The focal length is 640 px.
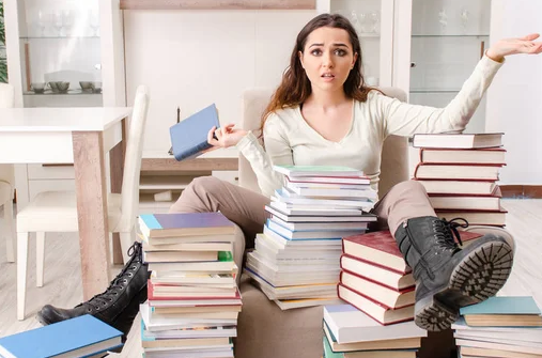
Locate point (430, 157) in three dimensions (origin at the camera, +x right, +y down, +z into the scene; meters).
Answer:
(0.42, -0.06, 1.70)

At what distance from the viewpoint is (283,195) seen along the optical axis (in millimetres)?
1633

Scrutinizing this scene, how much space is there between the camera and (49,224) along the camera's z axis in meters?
2.28

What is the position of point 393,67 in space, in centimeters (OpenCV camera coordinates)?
(77, -69, 397)

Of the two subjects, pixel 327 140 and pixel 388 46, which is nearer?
pixel 327 140

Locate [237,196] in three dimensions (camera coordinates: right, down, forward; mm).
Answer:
(-98, 50, 1870)

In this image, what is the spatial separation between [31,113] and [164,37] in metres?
1.64

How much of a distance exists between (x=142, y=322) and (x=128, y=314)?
15 centimetres

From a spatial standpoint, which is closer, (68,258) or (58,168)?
(68,258)

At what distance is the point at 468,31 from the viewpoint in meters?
4.07

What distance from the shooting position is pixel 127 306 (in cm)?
162

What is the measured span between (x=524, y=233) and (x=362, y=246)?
2314 mm

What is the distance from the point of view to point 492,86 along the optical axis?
404 cm

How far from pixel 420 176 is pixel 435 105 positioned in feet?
8.51

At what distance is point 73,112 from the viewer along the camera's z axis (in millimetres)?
2715

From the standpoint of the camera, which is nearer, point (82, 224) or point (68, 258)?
point (82, 224)

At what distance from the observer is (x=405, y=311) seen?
146 centimetres

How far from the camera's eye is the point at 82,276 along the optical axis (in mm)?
2206

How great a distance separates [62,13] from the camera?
398 cm

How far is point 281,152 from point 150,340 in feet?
2.64

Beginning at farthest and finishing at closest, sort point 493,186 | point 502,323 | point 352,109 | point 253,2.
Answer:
point 253,2 > point 352,109 > point 493,186 > point 502,323

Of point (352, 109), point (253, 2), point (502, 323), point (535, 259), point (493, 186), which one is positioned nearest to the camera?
point (502, 323)

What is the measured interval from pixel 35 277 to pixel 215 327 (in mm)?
1621
